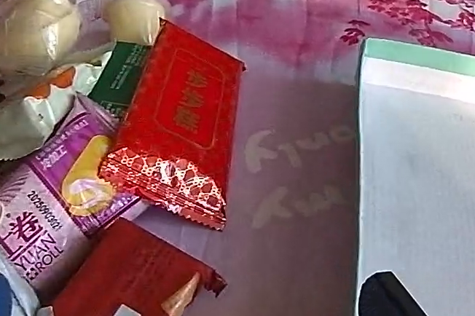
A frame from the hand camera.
Looking at the bright red flat packet at pixel (x=180, y=119), how wide is it? Round it.
5 cm
How far is the cartoon-print cloth at pixel (x=288, y=200) from the bright red flat packet at pixel (x=180, y=119)? Round it.
6 cm
Which one is less deep in the scene, the purple roll packet at pixel (x=56, y=206) or the bright red flat packet at pixel (x=180, y=119)?
the purple roll packet
Quick one: depth of the cartoon-print cloth? Round it.
20 cm
